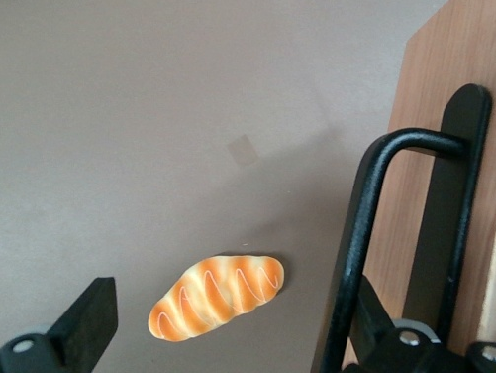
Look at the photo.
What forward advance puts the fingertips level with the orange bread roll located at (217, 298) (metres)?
0.164 metres
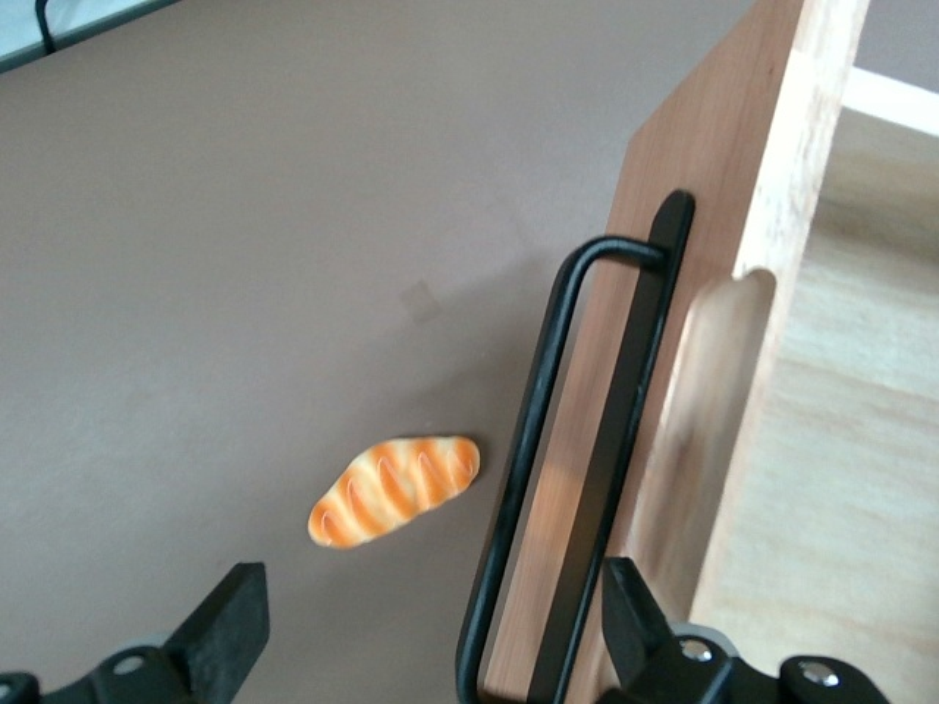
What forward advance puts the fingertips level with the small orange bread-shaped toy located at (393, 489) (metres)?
0.230 metres
